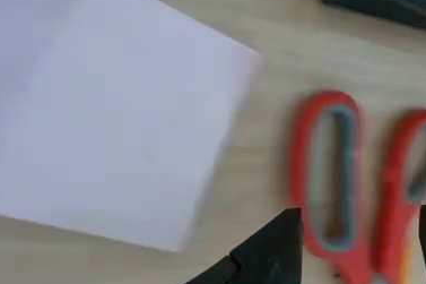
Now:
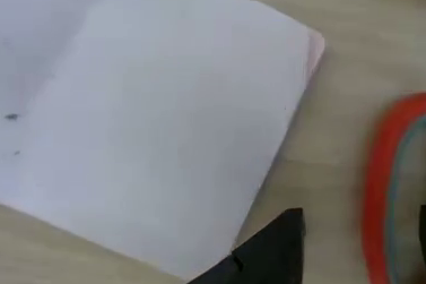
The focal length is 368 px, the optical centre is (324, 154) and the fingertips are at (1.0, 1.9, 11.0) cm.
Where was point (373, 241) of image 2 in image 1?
[298, 201]
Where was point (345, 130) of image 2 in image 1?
[270, 120]
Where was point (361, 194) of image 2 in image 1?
[285, 167]
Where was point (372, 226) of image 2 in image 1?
[296, 190]
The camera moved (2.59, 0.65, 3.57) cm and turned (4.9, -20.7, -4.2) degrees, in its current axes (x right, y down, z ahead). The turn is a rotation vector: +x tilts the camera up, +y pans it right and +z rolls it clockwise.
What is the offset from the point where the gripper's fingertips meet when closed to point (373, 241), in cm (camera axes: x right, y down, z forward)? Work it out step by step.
Same point in image 1: (298, 201)
Lens distortion: small
Without the rotation = (298, 201) rotated by (-4.9, 20.7, 4.2) degrees = (430, 239)
Parallax in x = 430 − 373 = 57 px
Pixels from centre = 430 − 324 = 106 px
Depth = (focal length × move right − pixels from centre × move ahead) / parallax = (368 × 2.59 − 106 × 3.57) / 57 = (953.12 − 378.42) / 57 = 574.7 / 57 = 10.1 cm
Right of the camera = (x − centre x) × depth / focal length = (373 − 324) × 10.1 / 368 = 1.3 cm
Down from the camera = (y − centre y) × depth / focal length = (241 − 154) × 10.1 / 368 = 2.4 cm
Offset = (right, down, depth) − fingertips = (1.3, 2.4, 10.1) − (1.0, 1.9, 11.0) = (0.3, 0.5, -0.9) cm
Between the fingers? yes
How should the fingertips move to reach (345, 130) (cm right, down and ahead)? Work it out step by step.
Same point in image 1: (270, 120)
Lens distortion: small
Without the rotation = (270, 120) rotated by (-4.9, 20.7, 4.2) degrees = (406, 153)
Parallax in x = 406 − 345 = 61 px
Pixels from centre = 406 − 324 = 82 px
Depth = (focal length × move right − pixels from centre × move ahead) / parallax = (368 × 2.59 − 82 × 3.57) / 61 = (953.12 − 292.74) / 61 = 660.38 / 61 = 10.8 cm
Right of the camera = (x − centre x) × depth / focal length = (345 − 324) × 10.8 / 368 = 0.6 cm
Down from the camera = (y − centre y) × depth / focal length = (130 − 154) × 10.8 / 368 = -0.7 cm
Offset = (right, down, depth) − fingertips = (0.6, -0.7, 10.8) − (1.0, 1.9, 11.0) = (-0.4, -2.6, -0.2) cm
Between the fingers? no
